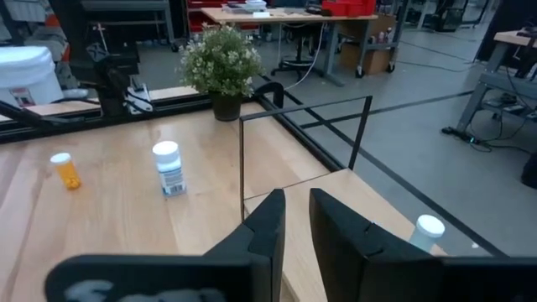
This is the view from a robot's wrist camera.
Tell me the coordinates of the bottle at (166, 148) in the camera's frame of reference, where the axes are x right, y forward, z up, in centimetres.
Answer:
(-16.3, 42.9, 0.8)
